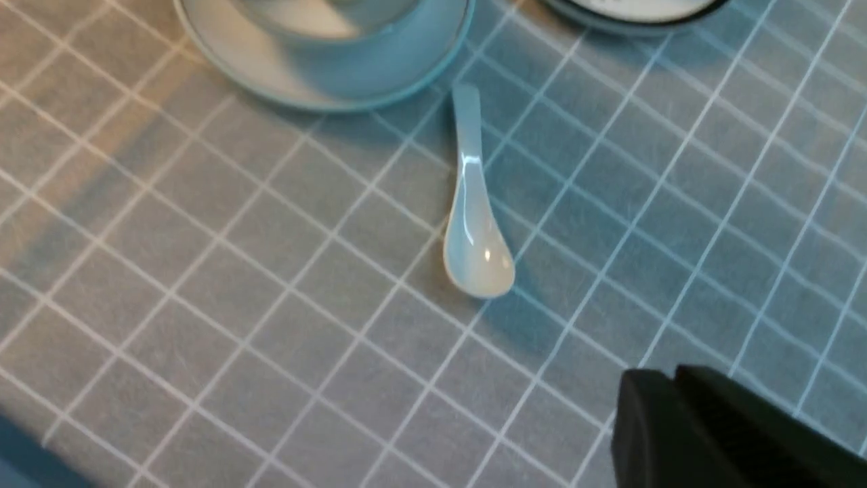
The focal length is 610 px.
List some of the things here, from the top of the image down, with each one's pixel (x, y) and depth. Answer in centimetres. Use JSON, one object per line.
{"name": "white plate", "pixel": [377, 71], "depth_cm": 36.9}
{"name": "white spoon", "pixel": [477, 259], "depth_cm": 35.4}

